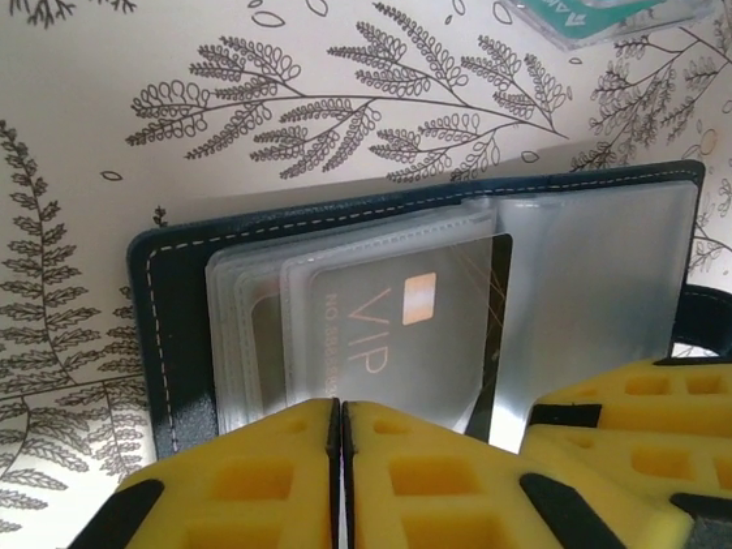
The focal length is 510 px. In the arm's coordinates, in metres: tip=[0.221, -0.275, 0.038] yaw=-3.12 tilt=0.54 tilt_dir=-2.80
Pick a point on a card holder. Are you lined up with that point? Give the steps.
Card holder: at (167, 258)
Going straight down, the gripper lands at: (314, 392)
Offset right in the image ≈ -0.024 m
Offset up in the image ≈ 0.031 m
Image right, in the arm's axes = (cos(yaw), sin(yaw)) = (cos(-3.12), sin(-3.12)) = (-1.000, -0.022)
Image up, in the arm's axes = (-sin(yaw), cos(yaw)) = (0.022, -1.000)
Move = offset right × image right + offset up × image up = -0.024 × (-1.000, -0.022) + 0.031 × (0.022, -1.000) = (0.025, -0.030) m
New position = tip + move = (0.221, -0.275) + (0.025, -0.030) = (0.246, -0.305) m
Distance to move = √(0.025² + (-0.030)²) = 0.039 m
Lined up (within 0.02 m)? 0.039 ≥ 0.02, so no
